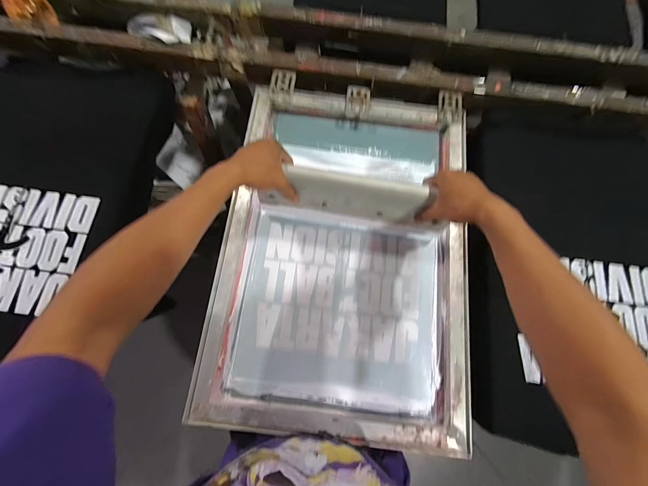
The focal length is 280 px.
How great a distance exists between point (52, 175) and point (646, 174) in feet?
4.79

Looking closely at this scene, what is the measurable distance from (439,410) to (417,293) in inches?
7.95

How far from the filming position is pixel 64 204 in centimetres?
57.4

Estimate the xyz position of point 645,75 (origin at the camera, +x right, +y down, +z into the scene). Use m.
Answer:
(0.780, -0.405, 0.691)

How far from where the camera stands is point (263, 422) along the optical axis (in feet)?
1.51

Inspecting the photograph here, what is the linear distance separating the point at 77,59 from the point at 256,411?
0.89 meters

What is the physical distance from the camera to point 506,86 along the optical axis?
639 millimetres

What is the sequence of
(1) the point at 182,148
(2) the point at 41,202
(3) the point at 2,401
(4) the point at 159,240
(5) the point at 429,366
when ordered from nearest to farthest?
1. (3) the point at 2,401
2. (4) the point at 159,240
3. (5) the point at 429,366
4. (2) the point at 41,202
5. (1) the point at 182,148

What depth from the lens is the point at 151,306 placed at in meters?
0.32

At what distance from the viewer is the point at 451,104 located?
63.1 cm

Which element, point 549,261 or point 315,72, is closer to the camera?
point 549,261

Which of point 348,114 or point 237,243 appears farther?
point 348,114

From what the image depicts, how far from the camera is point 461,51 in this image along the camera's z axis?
2.242 ft

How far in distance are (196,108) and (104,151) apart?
1.199 ft

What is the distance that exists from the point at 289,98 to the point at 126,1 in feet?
1.58

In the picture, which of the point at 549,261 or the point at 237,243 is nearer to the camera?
the point at 549,261

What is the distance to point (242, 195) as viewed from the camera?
0.56 meters

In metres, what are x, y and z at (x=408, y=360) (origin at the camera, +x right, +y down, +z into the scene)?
(0.153, 0.213, 0.517)

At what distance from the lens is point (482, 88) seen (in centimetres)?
63.8

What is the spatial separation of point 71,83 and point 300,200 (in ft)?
2.46

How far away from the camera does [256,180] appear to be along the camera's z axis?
1.364ft

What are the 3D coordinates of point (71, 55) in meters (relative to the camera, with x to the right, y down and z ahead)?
(-0.605, -0.450, 0.684)

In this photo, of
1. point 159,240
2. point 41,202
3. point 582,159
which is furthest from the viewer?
point 582,159
